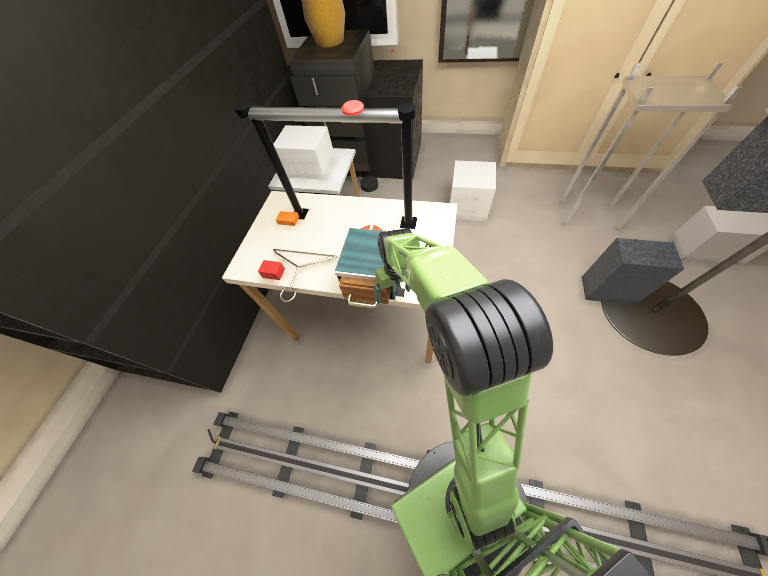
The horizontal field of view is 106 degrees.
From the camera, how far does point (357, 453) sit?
149.5 centimetres

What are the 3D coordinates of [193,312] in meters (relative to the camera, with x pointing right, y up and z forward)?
(-0.983, -0.126, 1.487)

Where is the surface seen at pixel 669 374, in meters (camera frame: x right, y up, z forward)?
(1.578, -0.478, 1.594)

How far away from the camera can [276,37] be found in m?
1.866

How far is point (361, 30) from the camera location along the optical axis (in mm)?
2011

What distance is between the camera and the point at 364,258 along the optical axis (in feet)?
3.294

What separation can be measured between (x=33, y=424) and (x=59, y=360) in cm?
35.5

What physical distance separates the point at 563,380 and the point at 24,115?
7.922 feet

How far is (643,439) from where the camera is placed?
145.0 centimetres

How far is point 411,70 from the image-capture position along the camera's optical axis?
223.4 cm

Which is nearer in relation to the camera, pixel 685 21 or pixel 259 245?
pixel 259 245

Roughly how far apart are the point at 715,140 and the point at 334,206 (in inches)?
136.76

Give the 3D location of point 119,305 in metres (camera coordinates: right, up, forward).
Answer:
(-1.040, -0.069, 1.133)

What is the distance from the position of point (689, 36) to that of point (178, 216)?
296.4cm

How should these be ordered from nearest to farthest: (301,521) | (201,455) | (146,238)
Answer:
(146,238)
(301,521)
(201,455)

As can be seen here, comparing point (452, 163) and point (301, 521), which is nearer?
point (301, 521)

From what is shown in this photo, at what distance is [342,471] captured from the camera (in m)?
1.470

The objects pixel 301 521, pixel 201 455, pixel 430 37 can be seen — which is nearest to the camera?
pixel 301 521

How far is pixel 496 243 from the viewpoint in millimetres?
2167

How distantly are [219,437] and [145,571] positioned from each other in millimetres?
596

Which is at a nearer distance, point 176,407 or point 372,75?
point 176,407

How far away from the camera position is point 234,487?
1500 millimetres

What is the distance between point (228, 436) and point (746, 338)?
9.861 feet
